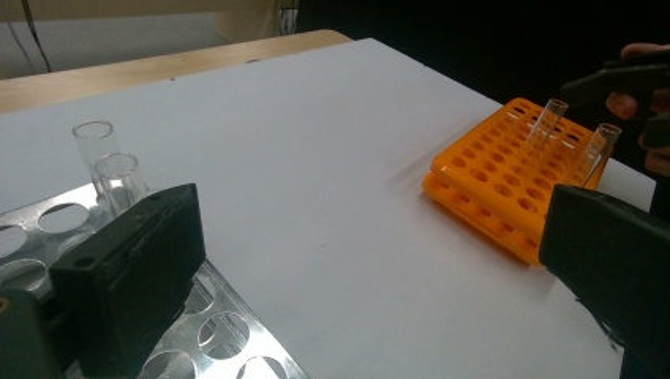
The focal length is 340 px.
Would you say the spot at pixel (225, 322) or the spot at pixel (302, 270) is farther from the camera? Reply in plain English. Comparing the spot at pixel (225, 322) with the spot at pixel (302, 270), the object at greater depth is the spot at pixel (302, 270).
Would you say the spot at pixel (264, 79) or the spot at pixel (496, 127) is farther from the camera? Reply in plain English. Comparing the spot at pixel (264, 79) with the spot at pixel (496, 127), the object at greater depth is the spot at pixel (264, 79).
Would you say the spot at pixel (353, 198) or the spot at pixel (386, 106) is farther from the camera? Reply in plain English. Comparing the spot at pixel (353, 198) with the spot at pixel (386, 106), the object at greater depth is the spot at pixel (386, 106).
